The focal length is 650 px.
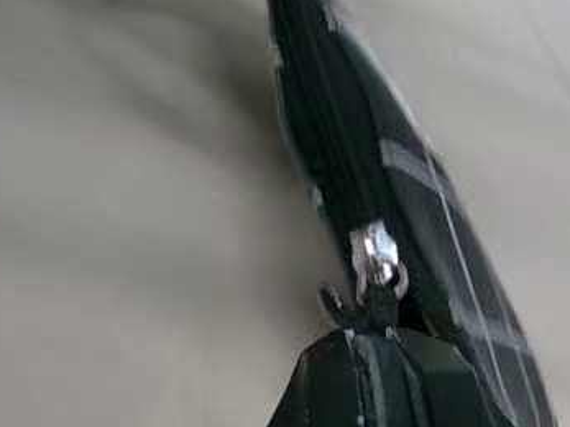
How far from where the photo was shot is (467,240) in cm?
17.8

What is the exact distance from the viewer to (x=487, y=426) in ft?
0.209

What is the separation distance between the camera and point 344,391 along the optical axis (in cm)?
6.8

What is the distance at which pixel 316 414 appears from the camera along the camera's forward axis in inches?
2.57

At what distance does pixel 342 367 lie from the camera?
7.2 cm

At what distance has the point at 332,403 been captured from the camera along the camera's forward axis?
0.218 feet
